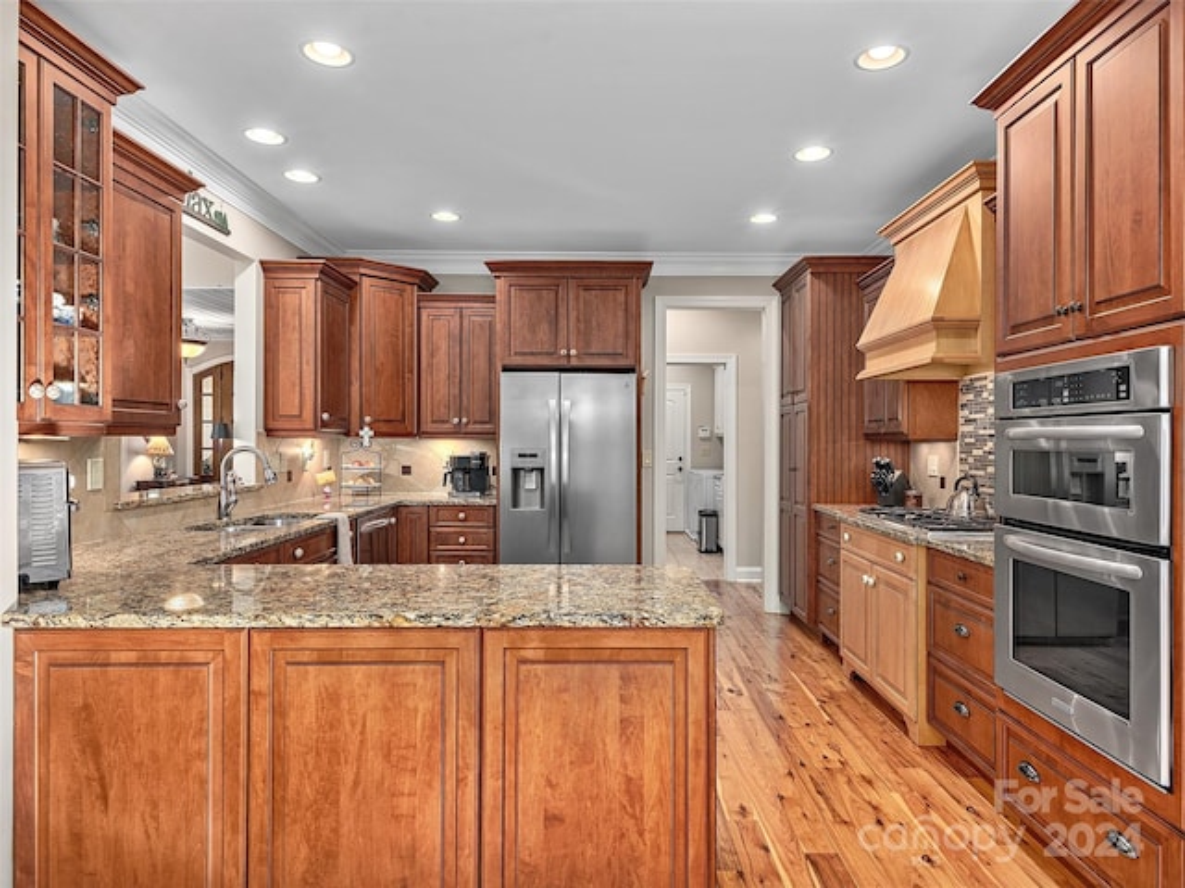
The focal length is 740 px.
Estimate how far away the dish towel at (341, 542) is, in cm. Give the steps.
Endpoints: (335, 512), (350, 565)
Real size ≈ 29.2 cm
Size in the image = sqrt((350 - 335)^2 + (565 - 512)^2) = 55 px
Depth = focal length * real size / size in the image = 740 * 29.2 / 55 = 392.9 cm
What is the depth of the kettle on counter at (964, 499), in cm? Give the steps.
Endpoints: (968, 473), (968, 519)
Real size ≈ 22.4 cm
Size in the image = 519 - 473 = 46 px
Depth = focal length * real size / size in the image = 740 * 22.4 / 46 = 360.3 cm
